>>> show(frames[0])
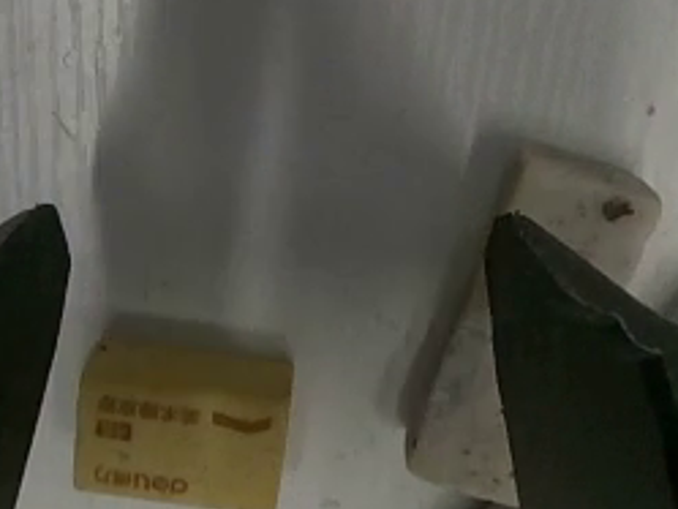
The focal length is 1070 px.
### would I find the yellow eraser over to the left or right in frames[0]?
Left.

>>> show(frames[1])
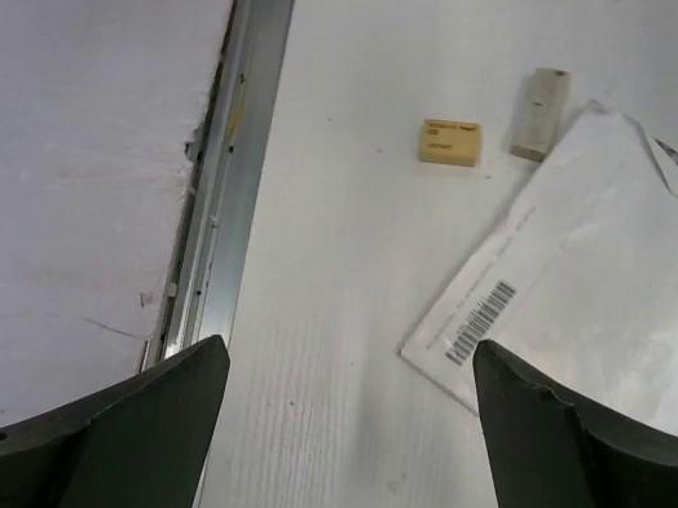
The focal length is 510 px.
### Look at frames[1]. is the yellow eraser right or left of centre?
Right.

